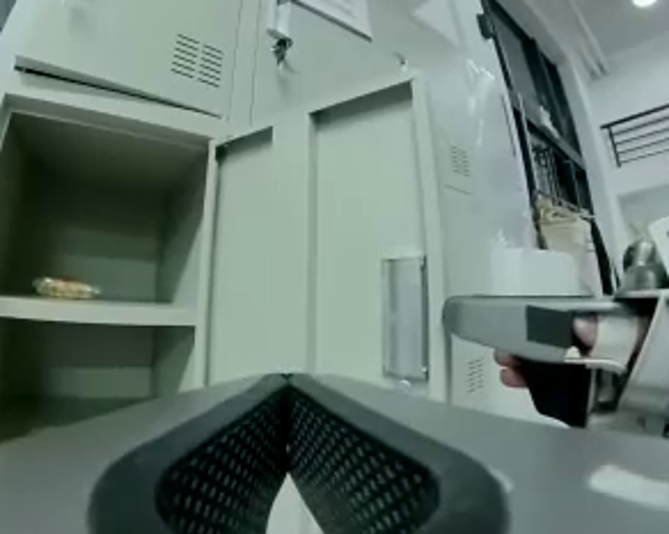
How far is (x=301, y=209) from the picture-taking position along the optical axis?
12.16 inches

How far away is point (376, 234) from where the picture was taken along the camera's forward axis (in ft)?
0.920

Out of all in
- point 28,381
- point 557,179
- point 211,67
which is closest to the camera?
point 211,67

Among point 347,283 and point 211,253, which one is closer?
point 347,283

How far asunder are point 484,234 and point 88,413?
2.886 ft

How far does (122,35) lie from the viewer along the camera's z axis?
0.296m

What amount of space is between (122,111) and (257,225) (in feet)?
0.672

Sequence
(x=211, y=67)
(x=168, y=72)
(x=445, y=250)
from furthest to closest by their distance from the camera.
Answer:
(x=211, y=67)
(x=168, y=72)
(x=445, y=250)

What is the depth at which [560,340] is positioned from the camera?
0.551 feet

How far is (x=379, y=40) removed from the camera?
1.947 feet

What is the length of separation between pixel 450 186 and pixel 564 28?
5.780 metres

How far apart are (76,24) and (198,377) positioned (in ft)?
1.386

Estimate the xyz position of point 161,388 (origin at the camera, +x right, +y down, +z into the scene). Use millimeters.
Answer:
(-317, 238, 594)

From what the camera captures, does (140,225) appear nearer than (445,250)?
No

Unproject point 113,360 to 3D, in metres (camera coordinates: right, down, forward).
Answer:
(-0.454, 0.211, 0.636)

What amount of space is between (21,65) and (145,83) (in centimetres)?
14.1

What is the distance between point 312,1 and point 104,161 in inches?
17.91

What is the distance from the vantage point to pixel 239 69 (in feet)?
1.319

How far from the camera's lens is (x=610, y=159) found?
15.302 feet

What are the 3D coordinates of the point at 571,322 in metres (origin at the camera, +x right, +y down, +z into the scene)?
(0.122, 0.031, 0.164)

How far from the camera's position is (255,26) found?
1.377ft

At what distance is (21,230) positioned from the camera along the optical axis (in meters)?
0.507

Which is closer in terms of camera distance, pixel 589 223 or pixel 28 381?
pixel 28 381
